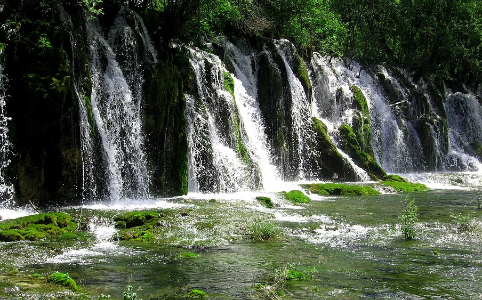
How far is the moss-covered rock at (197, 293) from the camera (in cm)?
659.8
